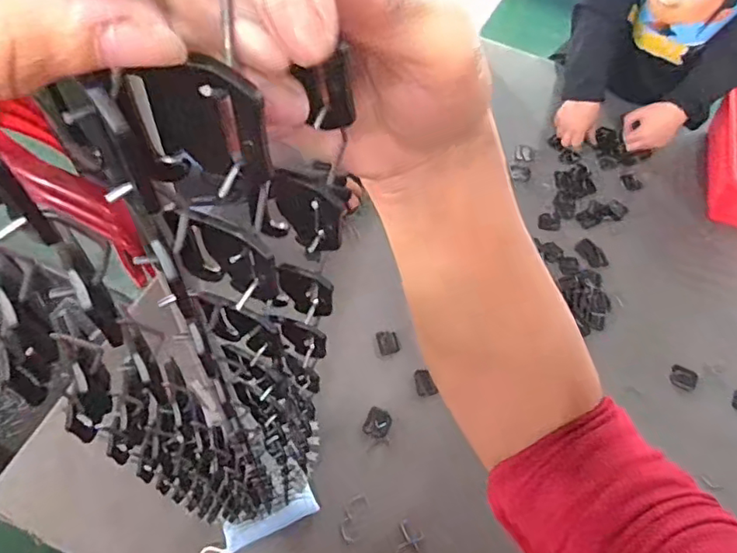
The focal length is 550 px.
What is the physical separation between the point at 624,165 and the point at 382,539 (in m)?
0.832

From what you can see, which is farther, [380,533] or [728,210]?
[728,210]

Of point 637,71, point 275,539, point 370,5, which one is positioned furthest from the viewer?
point 637,71

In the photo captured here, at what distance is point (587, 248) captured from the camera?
100.9 centimetres

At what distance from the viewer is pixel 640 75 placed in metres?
1.099

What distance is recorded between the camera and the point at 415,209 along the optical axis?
0.211 meters

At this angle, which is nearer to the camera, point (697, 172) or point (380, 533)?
point (380, 533)

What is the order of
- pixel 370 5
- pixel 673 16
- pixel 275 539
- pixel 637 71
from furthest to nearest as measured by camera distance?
pixel 637 71 > pixel 673 16 > pixel 275 539 > pixel 370 5

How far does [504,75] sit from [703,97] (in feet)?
1.285

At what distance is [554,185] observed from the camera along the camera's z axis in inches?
42.17

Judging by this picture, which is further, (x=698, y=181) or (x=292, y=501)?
(x=698, y=181)

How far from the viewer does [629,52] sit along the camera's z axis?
109.4 centimetres

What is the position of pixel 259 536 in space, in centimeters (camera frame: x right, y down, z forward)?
(-13.7, 33.0, 70.7)

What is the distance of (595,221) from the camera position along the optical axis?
101.4 centimetres

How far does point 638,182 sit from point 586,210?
140 millimetres

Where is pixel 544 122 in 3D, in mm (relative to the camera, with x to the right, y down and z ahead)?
(363, -317, 1127)

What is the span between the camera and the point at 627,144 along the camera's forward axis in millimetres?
1087

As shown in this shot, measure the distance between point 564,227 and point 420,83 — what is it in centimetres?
95.2

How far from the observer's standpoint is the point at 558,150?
3.640ft

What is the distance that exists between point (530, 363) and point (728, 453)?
785 mm

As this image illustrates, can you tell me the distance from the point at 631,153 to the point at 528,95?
24.1cm

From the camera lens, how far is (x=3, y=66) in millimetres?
78

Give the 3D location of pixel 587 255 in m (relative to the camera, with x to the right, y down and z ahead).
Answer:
(0.400, -0.038, 0.998)
